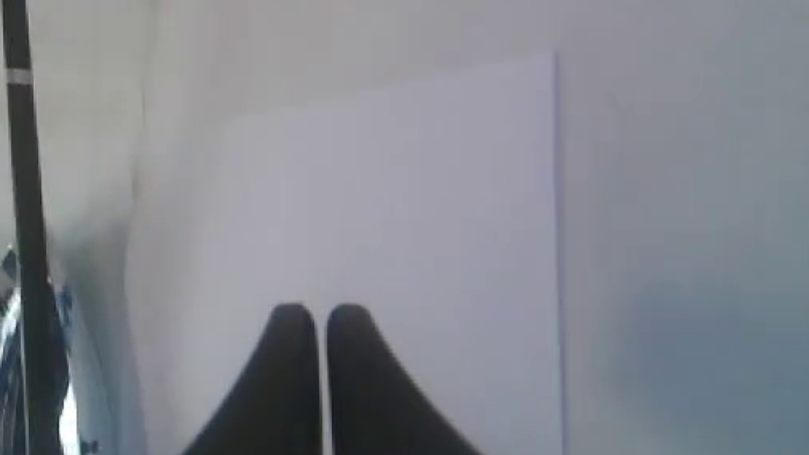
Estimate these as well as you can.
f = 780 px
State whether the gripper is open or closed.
Closed, or very nearly
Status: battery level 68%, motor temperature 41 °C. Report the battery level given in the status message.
The battery level is 68%.
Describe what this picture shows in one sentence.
A blurry view of a large, plain white sheet or panel against a pale background, with two dark gripper fingers at the bottom and a dark upright pole at the left.
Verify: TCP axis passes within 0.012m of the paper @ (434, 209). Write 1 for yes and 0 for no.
0
